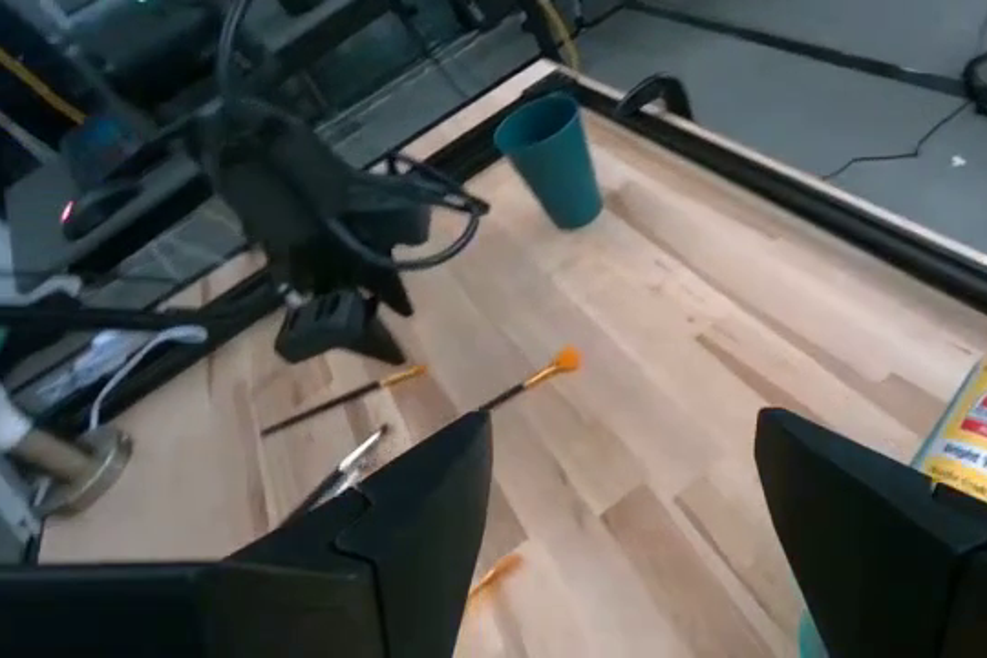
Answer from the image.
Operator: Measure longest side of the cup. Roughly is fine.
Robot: about 0.12 m
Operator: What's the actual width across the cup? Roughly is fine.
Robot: about 0.07 m
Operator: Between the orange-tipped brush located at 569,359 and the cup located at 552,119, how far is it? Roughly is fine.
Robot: about 0.23 m
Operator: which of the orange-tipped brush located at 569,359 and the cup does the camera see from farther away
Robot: the cup
